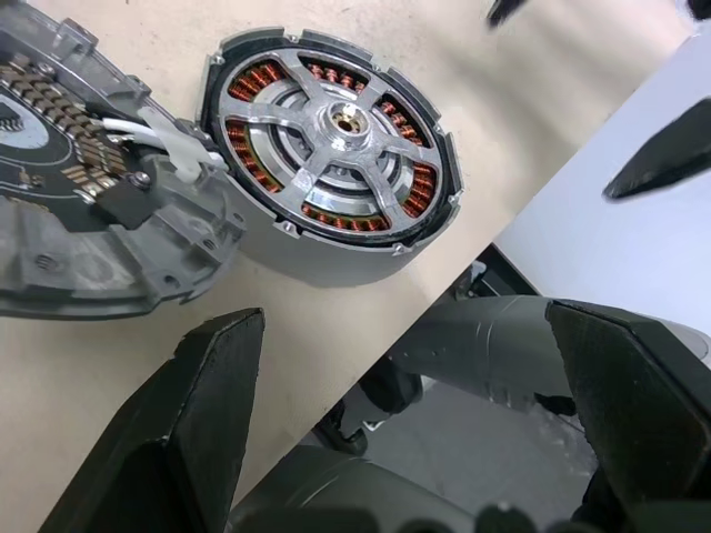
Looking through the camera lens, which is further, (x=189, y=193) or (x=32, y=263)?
(x=189, y=193)

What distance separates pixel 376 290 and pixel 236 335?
0.09m

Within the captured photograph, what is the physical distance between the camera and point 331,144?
5.70 inches

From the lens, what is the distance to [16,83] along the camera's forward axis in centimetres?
9.6

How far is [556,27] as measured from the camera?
0.34 meters

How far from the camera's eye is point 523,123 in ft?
0.85

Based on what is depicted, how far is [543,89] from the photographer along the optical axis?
29.0 centimetres

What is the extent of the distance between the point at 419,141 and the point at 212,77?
76 millimetres

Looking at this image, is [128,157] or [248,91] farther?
[248,91]

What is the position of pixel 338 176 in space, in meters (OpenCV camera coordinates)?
(-0.006, -0.030, 0.143)

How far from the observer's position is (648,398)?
0.221 feet

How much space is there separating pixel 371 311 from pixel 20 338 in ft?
0.33

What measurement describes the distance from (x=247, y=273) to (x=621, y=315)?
0.10 metres

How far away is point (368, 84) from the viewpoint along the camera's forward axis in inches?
6.67

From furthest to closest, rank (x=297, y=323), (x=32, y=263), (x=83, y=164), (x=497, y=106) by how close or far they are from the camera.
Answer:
(x=497, y=106) > (x=297, y=323) > (x=83, y=164) > (x=32, y=263)

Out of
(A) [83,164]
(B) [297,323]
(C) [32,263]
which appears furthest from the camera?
(B) [297,323]

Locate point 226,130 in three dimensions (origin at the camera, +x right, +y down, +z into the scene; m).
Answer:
(-0.039, -0.041, 0.131)

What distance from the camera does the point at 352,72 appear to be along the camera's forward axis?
17.0 centimetres

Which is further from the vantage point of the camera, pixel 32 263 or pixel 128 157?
pixel 128 157

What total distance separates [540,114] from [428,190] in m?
0.16

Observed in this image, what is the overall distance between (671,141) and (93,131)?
17.4 cm

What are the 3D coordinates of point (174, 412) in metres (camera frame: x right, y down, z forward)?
(-0.025, 0.020, 0.060)

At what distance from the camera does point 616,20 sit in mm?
421
